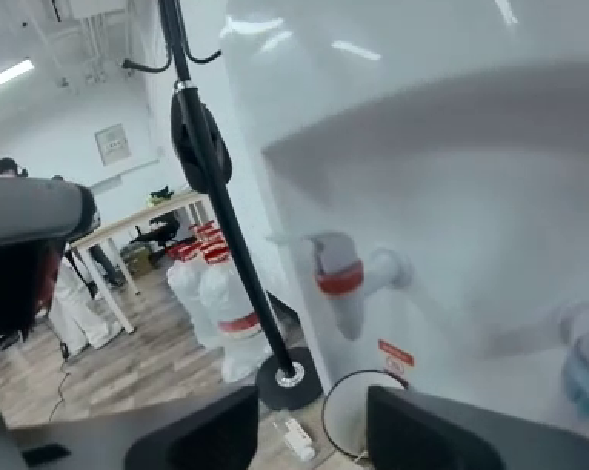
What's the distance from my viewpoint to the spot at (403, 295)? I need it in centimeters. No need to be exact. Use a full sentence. The camera is separated from the spot at (403, 295) by 14 cm.
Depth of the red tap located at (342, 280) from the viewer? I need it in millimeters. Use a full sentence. In camera coordinates, the red tap located at (342, 280) has a depth of 111 mm.
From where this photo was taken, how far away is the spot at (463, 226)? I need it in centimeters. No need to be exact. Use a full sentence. The spot at (463, 226) appears at a camera distance of 10 cm.
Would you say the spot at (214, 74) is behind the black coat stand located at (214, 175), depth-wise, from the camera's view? yes
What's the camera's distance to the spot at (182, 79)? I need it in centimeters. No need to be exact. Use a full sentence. The range from the camera to the spot at (182, 79) is 51 cm.
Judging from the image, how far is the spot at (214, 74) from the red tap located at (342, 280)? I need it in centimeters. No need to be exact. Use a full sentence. The straight-line distance between the spot at (214, 74) and the red tap located at (342, 280) is 109 cm.
